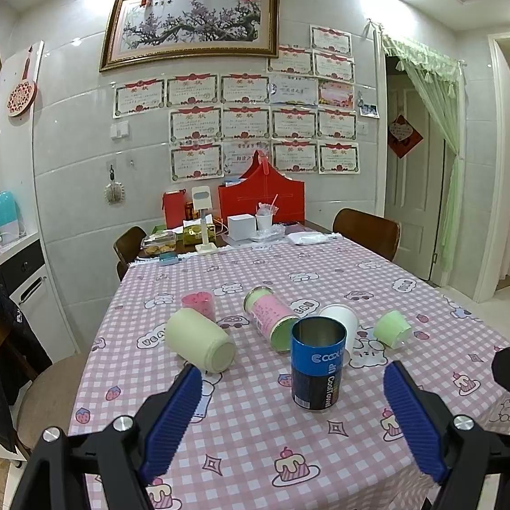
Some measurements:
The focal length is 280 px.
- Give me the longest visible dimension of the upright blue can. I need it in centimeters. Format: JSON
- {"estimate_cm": 12.6}
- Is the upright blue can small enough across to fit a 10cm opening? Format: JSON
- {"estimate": true}
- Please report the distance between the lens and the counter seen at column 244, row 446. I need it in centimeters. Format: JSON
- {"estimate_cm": 29.4}
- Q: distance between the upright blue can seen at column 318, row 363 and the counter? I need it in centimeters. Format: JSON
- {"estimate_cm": 13.8}
